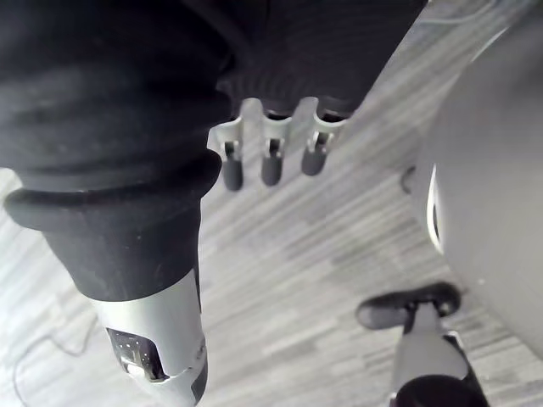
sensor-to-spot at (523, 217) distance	133 millimetres.
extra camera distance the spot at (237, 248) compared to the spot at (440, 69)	187 millimetres.
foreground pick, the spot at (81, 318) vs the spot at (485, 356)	The spot at (485, 356).
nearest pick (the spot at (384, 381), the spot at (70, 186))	The spot at (70, 186).
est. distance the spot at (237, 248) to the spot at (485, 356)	619 millimetres.
